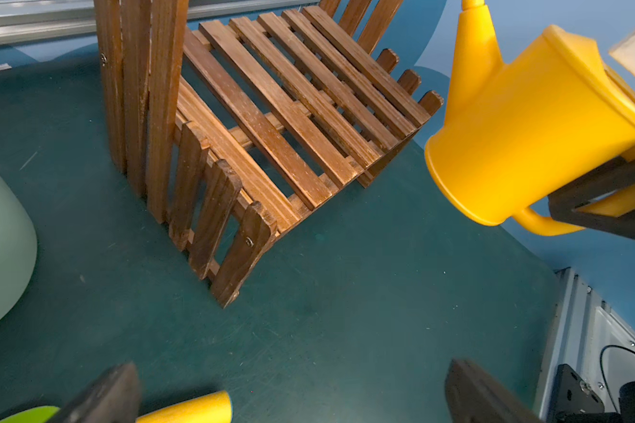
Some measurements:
[INFO] horizontal and vertical TCP correction for the yellow watering can at 535,130: 0.168 meters right, 0.011 meters up
[INFO] horizontal and vertical TCP correction for the shelf rack at 288,111: 0.006 meters left, 0.005 meters up
[INFO] the shelf rack at 288,111 approach depth from the jaw tips: 0.209 meters
